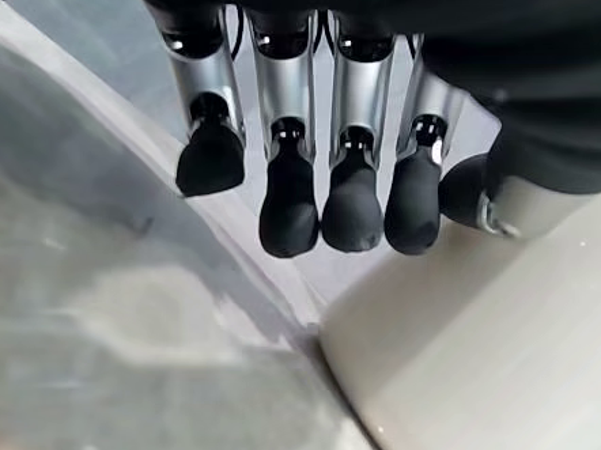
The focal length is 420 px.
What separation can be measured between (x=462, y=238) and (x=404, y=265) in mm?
20

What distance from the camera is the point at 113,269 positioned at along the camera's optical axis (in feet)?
0.289

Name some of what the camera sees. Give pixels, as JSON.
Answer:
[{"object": "cream cup", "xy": [573, 358]}]

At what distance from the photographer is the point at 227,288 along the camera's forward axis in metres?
0.136

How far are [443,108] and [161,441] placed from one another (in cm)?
10.1

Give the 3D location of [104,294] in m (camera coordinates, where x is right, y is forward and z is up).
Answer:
(-0.035, 0.079, -0.012)

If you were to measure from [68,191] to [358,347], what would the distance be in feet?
0.285

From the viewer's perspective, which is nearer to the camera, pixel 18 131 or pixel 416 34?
pixel 416 34

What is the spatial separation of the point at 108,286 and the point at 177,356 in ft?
0.060

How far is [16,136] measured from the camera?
0.098 m

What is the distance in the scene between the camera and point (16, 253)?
0.070m

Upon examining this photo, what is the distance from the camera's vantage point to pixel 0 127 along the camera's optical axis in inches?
3.76

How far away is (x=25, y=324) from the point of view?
6.1cm

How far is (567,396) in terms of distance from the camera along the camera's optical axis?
4.52 inches

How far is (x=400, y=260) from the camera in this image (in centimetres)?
13.5

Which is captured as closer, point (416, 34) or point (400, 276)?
point (416, 34)

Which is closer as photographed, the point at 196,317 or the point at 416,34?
the point at 416,34

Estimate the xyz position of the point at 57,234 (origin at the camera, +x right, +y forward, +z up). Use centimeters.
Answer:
(-4.4, 8.2, -0.2)
